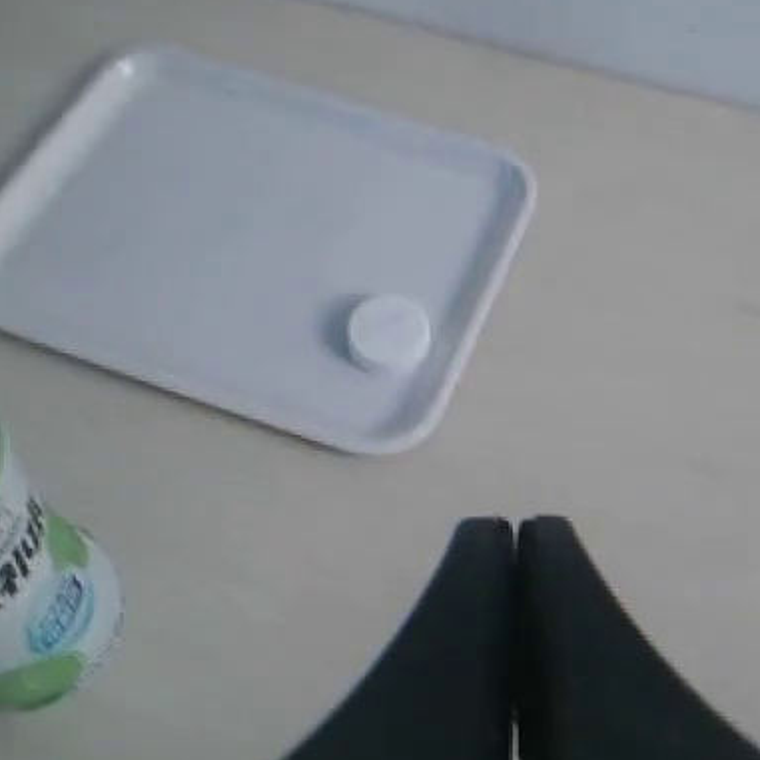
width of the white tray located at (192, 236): 26.3 cm.
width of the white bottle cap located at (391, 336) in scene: 4.0 cm.
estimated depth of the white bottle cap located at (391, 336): 48.4 cm.
